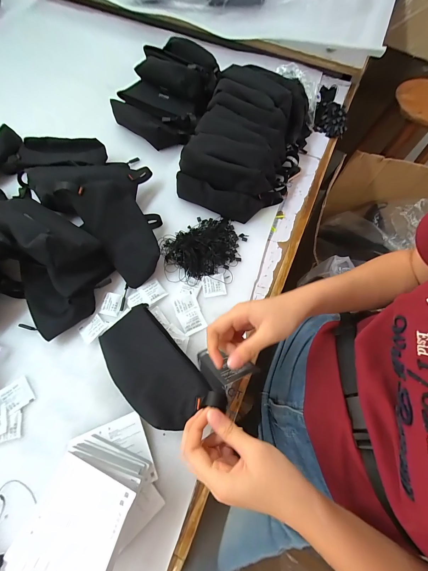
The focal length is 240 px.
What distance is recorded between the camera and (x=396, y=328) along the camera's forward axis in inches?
9.76

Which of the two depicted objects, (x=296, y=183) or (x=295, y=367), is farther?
(x=296, y=183)

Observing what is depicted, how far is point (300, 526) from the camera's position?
0.695 ft

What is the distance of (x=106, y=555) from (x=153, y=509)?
0.075 metres

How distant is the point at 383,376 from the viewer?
9.84 inches

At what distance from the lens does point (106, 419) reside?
1.134ft

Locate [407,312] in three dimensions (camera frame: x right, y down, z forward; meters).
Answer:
(0.195, 0.028, 0.242)

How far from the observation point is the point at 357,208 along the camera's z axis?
1.007m

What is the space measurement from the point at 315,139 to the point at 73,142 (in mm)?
565

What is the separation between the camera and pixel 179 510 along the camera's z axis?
31.4 centimetres

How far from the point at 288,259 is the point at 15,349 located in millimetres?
495

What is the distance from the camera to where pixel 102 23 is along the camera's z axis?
711mm

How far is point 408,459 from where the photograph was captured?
0.198 metres

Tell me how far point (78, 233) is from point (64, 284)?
8.7 cm

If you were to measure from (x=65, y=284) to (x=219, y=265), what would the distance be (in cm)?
25.7

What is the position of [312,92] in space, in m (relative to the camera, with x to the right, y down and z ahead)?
(0.241, -0.472, 0.586)

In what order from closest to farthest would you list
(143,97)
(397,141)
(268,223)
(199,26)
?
1. (268,223)
2. (143,97)
3. (199,26)
4. (397,141)

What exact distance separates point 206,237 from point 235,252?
61mm

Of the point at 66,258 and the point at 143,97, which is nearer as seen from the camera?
the point at 66,258

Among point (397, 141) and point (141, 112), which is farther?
point (397, 141)

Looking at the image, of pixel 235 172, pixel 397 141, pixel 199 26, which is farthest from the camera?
pixel 397 141

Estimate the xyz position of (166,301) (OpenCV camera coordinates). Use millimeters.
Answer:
(-83, 29, 421)

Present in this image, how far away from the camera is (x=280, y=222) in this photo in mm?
498
